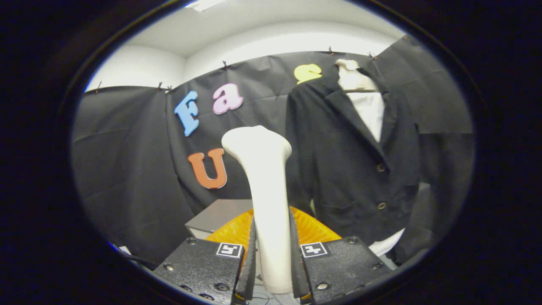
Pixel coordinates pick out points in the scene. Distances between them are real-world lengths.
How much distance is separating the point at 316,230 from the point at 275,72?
0.86 metres

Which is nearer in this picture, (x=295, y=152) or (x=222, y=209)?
(x=295, y=152)

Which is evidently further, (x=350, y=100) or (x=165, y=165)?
(x=165, y=165)

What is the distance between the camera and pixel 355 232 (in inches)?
9.79

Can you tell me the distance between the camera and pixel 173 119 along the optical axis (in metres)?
0.76

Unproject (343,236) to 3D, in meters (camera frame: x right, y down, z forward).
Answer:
(0.176, 0.241, 0.254)

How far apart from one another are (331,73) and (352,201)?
0.39m

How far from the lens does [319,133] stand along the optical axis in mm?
299

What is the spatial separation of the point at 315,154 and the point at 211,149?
0.64 meters

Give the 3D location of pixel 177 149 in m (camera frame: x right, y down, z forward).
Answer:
(-0.670, -0.037, 0.761)

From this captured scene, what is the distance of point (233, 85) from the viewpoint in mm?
693

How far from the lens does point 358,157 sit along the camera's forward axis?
0.27 meters

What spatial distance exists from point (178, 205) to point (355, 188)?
3.403 feet

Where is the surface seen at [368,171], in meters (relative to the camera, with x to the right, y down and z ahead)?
(0.218, 0.045, 0.260)

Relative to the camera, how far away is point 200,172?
2.547ft

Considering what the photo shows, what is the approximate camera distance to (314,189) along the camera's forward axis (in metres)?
0.35

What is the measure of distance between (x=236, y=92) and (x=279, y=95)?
251 mm

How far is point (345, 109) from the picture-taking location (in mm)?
265

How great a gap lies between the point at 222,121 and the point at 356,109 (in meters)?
0.68

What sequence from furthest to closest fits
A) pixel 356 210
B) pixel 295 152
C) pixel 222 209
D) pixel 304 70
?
pixel 304 70, pixel 222 209, pixel 295 152, pixel 356 210

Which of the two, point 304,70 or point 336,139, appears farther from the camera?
point 304,70

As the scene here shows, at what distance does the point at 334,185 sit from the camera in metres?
0.28

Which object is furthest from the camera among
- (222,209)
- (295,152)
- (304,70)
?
(304,70)
